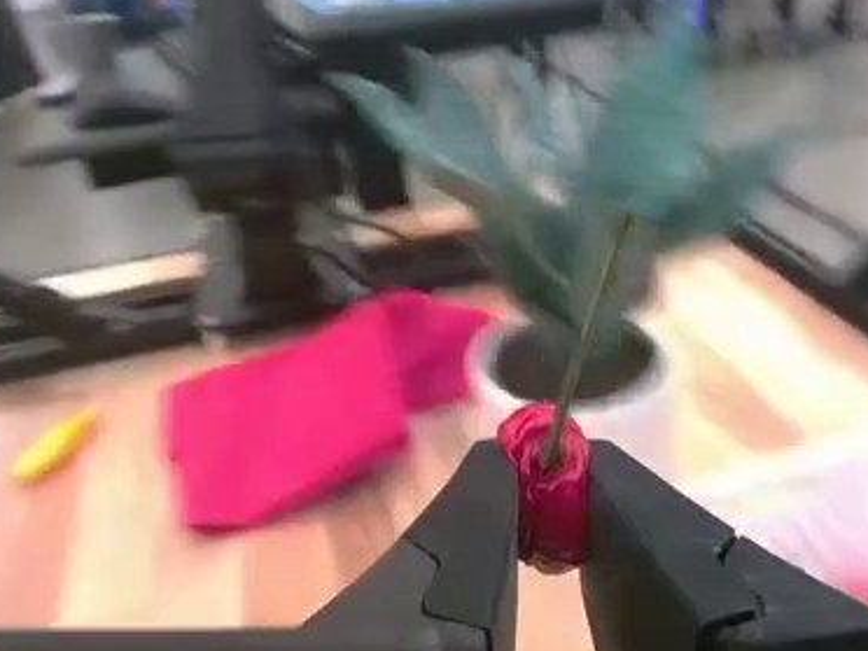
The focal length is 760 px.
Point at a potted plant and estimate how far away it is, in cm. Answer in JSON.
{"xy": [673, 194], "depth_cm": 30.6}
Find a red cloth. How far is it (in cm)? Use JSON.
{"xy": [285, 423], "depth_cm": 44.0}
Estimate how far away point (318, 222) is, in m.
0.599
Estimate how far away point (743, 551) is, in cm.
7.1
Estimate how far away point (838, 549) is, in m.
0.297
